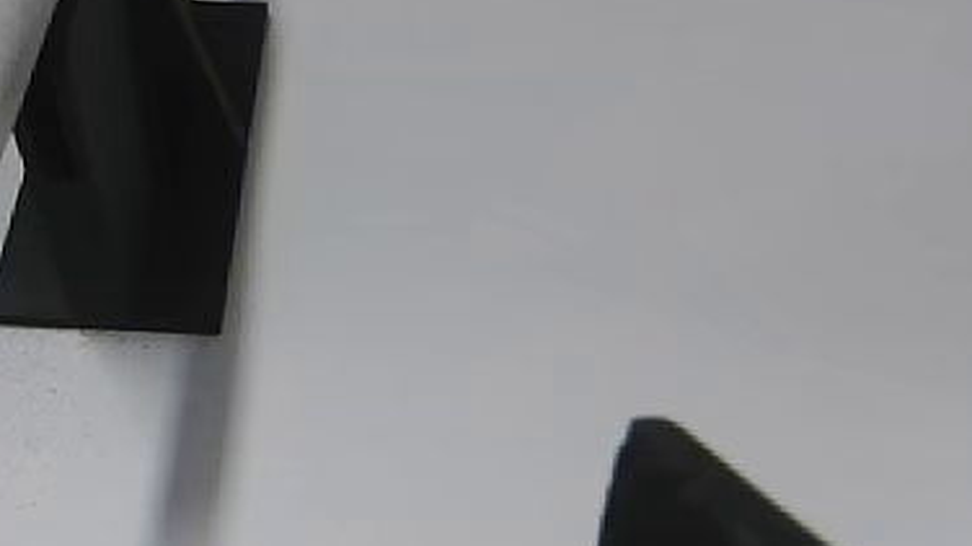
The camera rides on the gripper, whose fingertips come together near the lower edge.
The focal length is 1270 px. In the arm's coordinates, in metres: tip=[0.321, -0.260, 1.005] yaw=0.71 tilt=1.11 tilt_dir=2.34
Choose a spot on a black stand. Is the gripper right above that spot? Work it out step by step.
Black stand: at (125, 133)
Going straight down, the gripper lands: below the image
Error right in the image ≈ -0.070 m
Error up in the image ≈ 0.222 m
Image right, in the arm's axes = (cos(yaw), sin(yaw)) = (cos(0.71), sin(0.71)) = (0.758, 0.652)
Image up, in the arm's axes = (-sin(yaw), cos(yaw)) = (-0.652, 0.758)
Move = error right × image right + error up × image up = -0.070 × (0.758, 0.652) + 0.222 × (-0.652, 0.758) = (-0.198, 0.123) m
Goal = tip + move = (0.321, -0.260) + (-0.198, 0.123) = (0.123, -0.137) m
Length of the move = √((-0.198)² + 0.123²) = 0.233 m
Lined up (within 0.02 m)? 0.233 ≥ 0.02, so no
